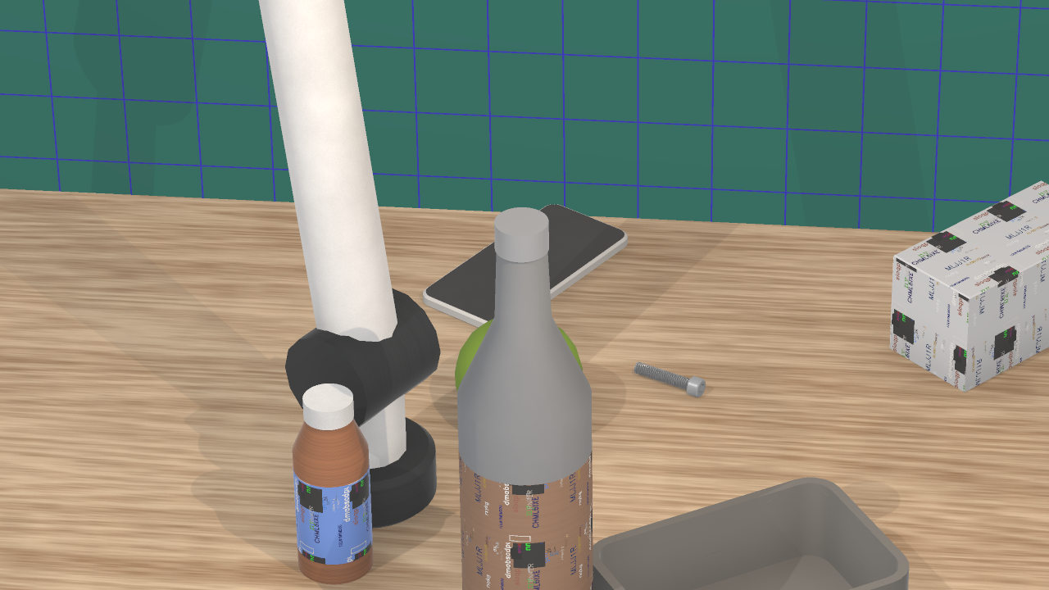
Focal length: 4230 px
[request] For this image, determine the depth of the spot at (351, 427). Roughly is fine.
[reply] 2.5 m.
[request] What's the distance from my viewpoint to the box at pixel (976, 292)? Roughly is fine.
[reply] 2.7 m.
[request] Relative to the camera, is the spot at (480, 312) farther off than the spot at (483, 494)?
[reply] Yep.
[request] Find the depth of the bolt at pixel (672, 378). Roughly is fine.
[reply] 2.7 m.
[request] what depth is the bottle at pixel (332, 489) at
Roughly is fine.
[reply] 2.5 m.
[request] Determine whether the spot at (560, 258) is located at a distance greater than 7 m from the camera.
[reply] Nope.
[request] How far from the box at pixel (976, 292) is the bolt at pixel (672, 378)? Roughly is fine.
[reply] 0.2 m.
